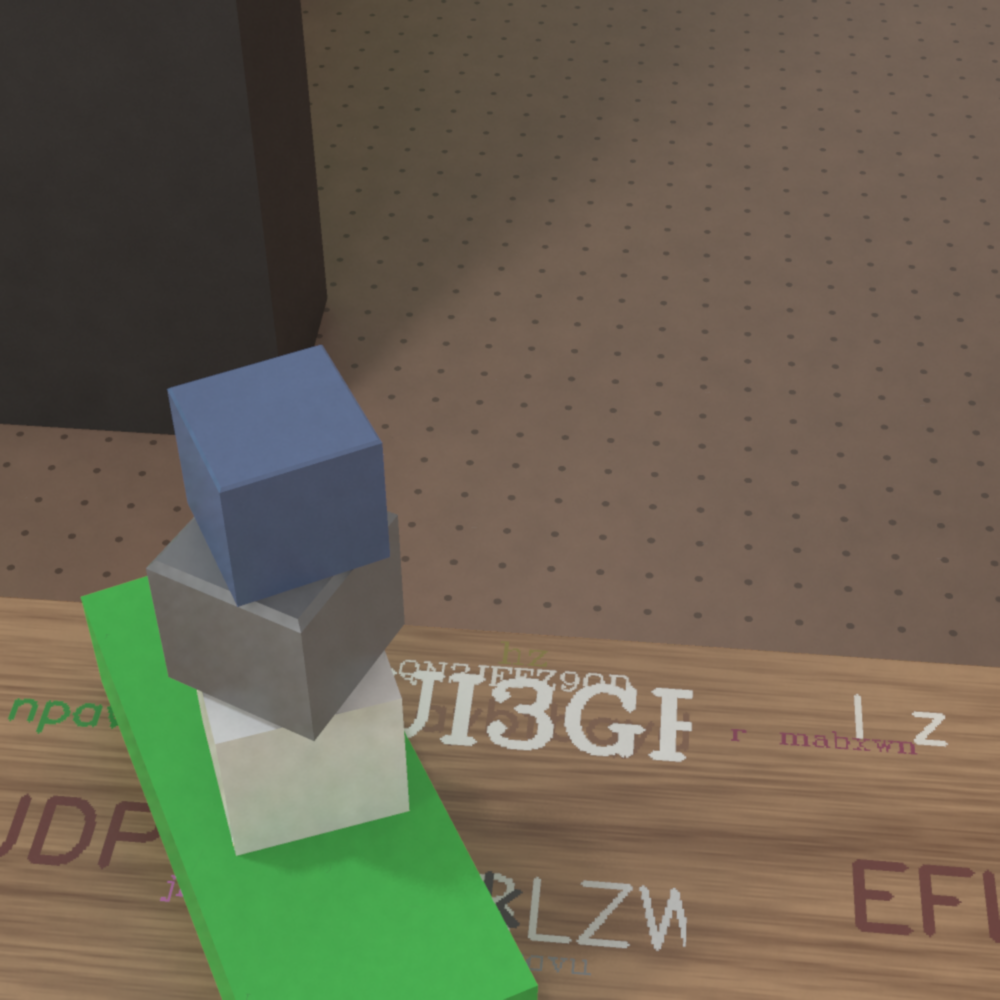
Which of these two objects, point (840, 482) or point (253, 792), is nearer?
point (253, 792)

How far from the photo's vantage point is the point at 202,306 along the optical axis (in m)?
1.735

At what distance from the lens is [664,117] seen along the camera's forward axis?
230.2 centimetres

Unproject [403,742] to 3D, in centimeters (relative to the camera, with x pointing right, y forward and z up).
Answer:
(-1.8, 32.4, -4.4)

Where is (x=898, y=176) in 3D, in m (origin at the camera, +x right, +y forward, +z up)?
(0.495, 2.203, 0.402)

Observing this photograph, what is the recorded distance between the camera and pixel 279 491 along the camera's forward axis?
0.276m

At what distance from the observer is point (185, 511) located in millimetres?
1783

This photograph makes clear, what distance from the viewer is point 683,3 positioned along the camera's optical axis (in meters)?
2.516

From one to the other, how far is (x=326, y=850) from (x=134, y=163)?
137.9 cm

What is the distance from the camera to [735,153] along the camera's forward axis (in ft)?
7.354

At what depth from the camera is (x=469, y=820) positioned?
37.1 cm

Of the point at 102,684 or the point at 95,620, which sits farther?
the point at 102,684

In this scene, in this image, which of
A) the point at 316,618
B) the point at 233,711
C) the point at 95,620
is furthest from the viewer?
the point at 95,620

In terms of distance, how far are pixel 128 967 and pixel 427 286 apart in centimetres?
173.4

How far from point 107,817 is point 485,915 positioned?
94mm

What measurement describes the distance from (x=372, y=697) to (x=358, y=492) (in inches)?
1.91

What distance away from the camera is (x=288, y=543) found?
11.19 inches
